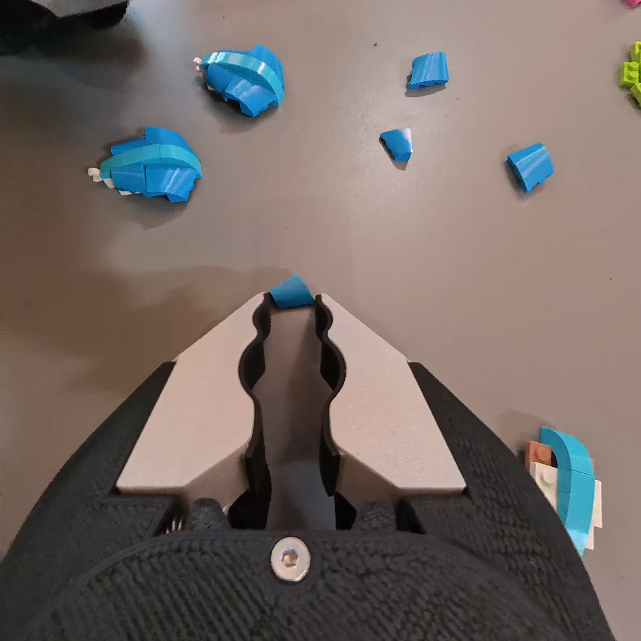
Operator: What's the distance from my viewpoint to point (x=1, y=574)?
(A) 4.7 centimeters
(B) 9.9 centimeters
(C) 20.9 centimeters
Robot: A
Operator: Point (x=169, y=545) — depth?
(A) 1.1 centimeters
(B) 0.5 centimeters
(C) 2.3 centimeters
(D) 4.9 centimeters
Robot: D
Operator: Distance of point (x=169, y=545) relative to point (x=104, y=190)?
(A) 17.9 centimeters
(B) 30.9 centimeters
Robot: A
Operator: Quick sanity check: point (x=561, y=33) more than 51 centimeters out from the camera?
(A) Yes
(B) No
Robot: B
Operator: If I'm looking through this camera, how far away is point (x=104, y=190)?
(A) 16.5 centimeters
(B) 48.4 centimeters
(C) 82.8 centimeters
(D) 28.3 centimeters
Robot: A
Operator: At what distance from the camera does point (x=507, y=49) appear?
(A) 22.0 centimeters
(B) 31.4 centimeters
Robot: A
